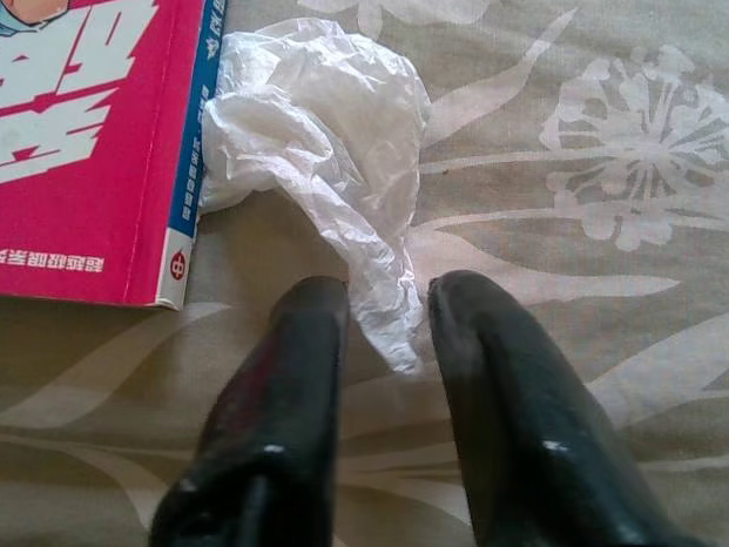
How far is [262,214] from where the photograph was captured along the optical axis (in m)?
0.11

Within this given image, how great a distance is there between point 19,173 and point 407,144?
3.53 inches

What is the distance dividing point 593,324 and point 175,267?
10.0 cm

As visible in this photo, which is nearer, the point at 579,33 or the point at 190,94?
the point at 190,94

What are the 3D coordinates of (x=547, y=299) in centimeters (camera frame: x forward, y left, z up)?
(11.7, -4.6, -0.7)

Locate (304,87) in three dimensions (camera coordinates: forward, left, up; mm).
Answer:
(120, 15, 48)

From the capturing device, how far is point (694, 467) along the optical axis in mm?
124

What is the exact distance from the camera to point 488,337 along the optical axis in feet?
0.24

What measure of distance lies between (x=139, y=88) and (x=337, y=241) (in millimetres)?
55

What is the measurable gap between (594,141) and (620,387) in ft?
0.21

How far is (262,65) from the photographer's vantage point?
11.8cm

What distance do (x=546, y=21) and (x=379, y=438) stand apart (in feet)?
0.38

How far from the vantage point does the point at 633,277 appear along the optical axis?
11.9 cm

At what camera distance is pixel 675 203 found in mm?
122

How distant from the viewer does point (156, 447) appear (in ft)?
0.38

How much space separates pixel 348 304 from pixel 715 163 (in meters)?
0.11

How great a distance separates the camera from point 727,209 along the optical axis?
12.4 centimetres

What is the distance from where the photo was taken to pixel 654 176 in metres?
0.12

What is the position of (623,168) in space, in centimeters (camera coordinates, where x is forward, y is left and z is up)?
(12.3, -6.8, 2.8)
